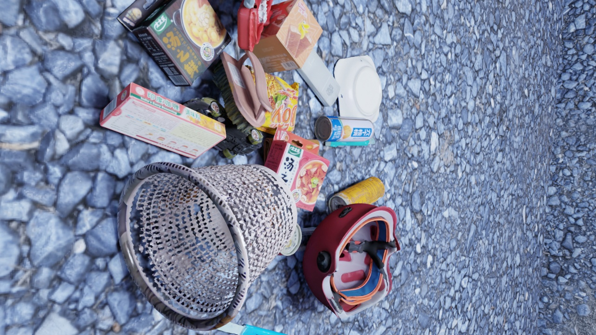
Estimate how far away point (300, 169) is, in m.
0.76
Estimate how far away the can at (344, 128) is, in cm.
91.3
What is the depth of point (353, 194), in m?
0.94
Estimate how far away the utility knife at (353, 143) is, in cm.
97.2
